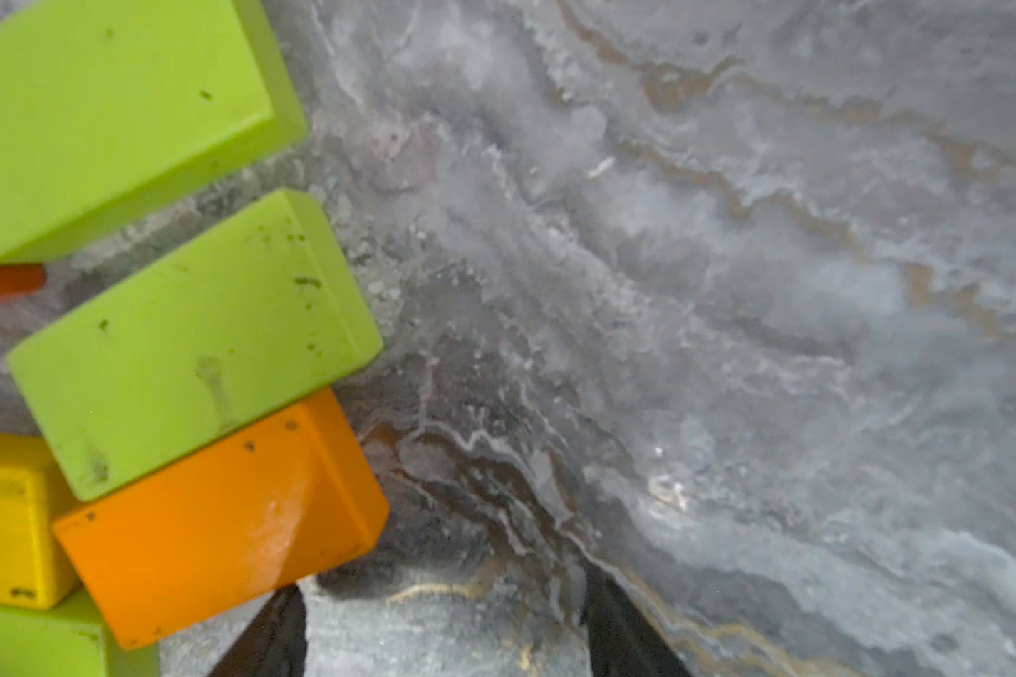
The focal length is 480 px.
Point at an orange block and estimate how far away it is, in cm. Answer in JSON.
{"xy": [258, 512], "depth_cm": 8.2}
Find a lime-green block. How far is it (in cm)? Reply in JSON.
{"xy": [125, 90], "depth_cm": 7.5}
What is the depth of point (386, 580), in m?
0.100
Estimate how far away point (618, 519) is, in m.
0.093
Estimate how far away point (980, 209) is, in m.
0.079
